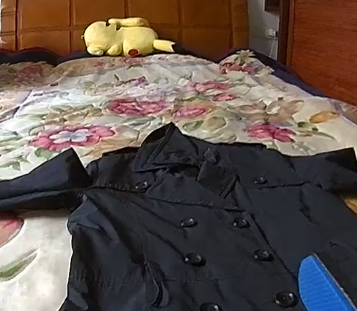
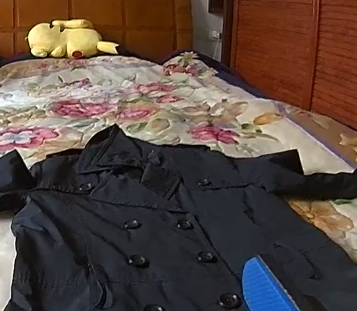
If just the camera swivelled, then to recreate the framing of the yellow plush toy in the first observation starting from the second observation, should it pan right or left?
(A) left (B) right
A
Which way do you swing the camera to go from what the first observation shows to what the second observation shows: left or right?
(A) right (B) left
A
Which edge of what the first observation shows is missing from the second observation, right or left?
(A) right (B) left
B
